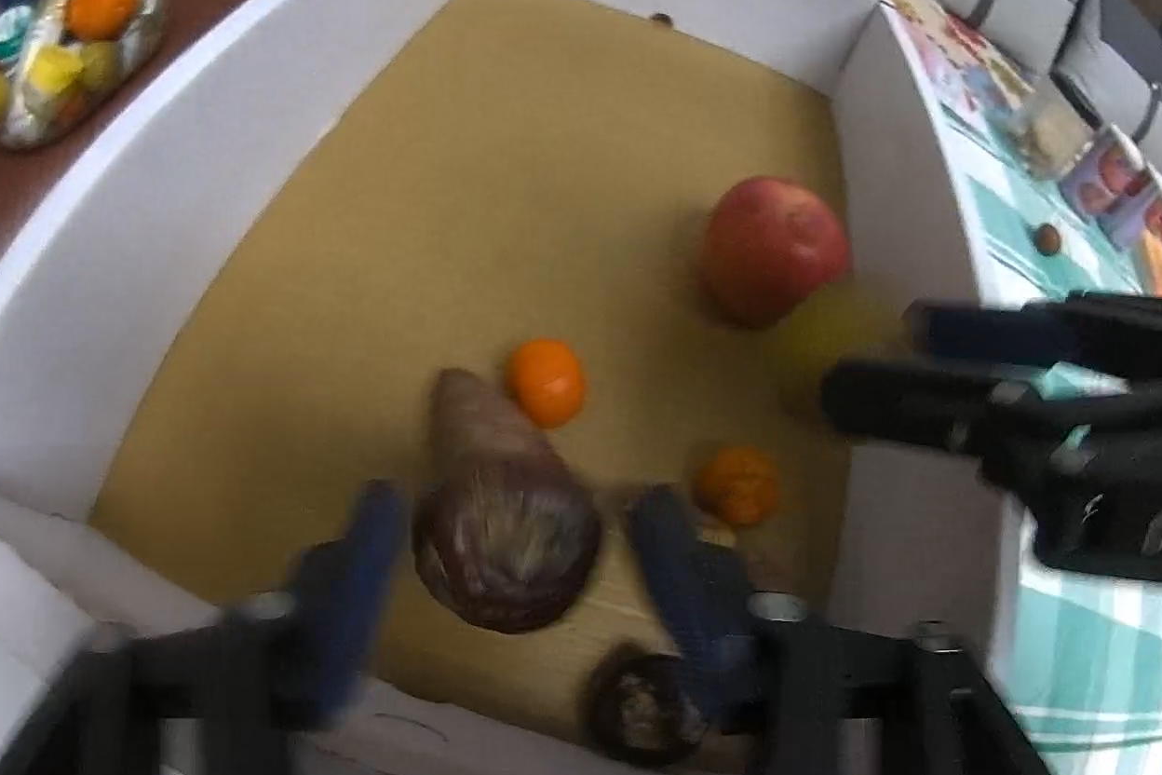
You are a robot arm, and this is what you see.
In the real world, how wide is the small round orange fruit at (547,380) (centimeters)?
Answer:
roughly 2.6 cm
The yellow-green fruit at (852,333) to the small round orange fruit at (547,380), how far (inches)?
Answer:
It comes to 4.2 in.
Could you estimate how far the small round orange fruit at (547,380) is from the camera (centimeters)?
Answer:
20.2 cm from the camera.
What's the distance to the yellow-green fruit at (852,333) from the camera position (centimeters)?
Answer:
The yellow-green fruit at (852,333) sits about 12.2 cm away.
